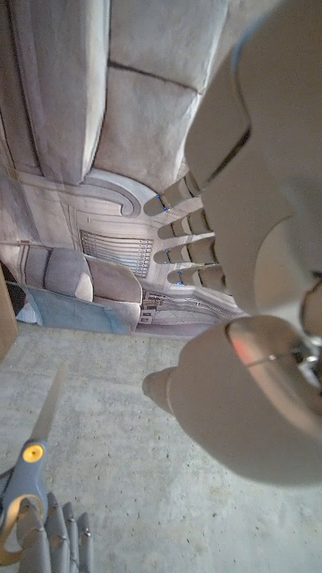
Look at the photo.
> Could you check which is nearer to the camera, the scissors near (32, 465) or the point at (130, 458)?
the scissors near (32, 465)
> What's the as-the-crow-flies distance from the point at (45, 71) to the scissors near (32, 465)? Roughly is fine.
21 in
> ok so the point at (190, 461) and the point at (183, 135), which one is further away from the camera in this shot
the point at (190, 461)
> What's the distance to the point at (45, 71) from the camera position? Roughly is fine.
12 in
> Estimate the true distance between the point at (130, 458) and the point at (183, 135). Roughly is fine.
35 in
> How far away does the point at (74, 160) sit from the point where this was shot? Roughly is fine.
16 in
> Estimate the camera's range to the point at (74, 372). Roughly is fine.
30 in
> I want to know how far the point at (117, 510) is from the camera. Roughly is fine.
22 in
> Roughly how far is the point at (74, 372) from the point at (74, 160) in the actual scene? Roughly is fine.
28 in
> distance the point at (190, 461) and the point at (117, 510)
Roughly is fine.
9 in
